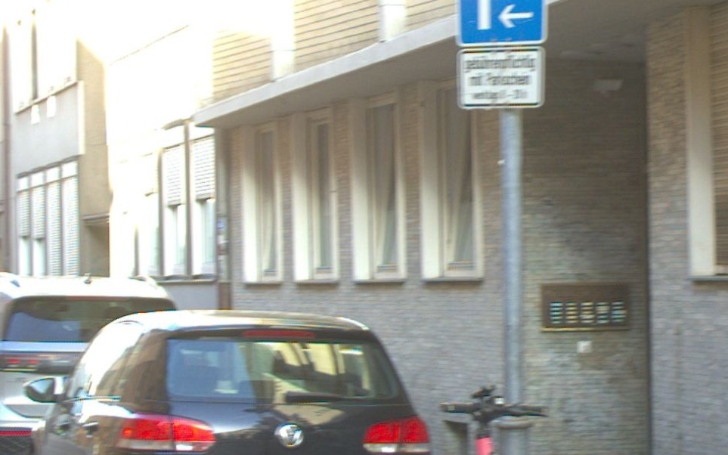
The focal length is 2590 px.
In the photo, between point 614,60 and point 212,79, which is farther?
point 212,79

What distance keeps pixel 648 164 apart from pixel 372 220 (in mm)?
4310

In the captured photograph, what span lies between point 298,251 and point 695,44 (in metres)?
9.17

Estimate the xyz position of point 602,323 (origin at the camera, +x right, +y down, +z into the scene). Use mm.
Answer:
(1640, 661, 17811)

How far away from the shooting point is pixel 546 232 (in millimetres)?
17814

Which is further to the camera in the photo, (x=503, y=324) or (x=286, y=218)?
(x=286, y=218)

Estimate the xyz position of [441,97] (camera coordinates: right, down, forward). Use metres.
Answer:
(0.60, -1.00, 19.97)

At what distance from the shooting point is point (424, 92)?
2034cm

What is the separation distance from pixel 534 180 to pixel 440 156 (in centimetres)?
202

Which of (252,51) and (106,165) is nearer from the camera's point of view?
(252,51)

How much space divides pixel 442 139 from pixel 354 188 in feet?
11.1

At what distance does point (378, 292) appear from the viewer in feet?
71.0

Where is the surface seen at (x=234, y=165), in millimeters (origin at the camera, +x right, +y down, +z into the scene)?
(-1328, -626, 26676)

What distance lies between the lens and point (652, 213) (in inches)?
704

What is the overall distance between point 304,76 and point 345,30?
27.3 inches

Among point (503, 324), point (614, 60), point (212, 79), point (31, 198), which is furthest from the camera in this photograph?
point (31, 198)

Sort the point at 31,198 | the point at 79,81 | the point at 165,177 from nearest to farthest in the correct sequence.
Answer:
the point at 165,177
the point at 79,81
the point at 31,198

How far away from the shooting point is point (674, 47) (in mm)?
15425

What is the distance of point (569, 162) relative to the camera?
1779 centimetres

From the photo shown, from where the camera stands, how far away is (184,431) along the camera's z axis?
498 inches

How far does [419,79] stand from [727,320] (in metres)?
5.37

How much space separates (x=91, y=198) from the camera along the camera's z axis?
36187 mm

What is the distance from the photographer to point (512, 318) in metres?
18.4
